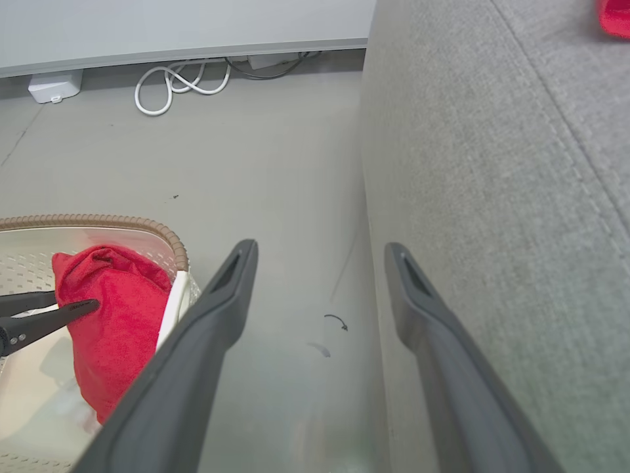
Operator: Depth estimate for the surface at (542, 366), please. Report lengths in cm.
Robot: 9.3
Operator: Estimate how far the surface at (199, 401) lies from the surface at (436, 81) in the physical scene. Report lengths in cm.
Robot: 18.2
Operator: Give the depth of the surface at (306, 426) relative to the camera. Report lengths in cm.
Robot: 34.6
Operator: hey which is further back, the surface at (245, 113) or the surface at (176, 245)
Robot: surface at (245, 113)
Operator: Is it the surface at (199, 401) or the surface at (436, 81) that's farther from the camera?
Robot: surface at (436, 81)
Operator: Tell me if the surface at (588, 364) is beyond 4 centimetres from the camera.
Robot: yes
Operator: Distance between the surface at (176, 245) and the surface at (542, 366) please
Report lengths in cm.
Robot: 27.7
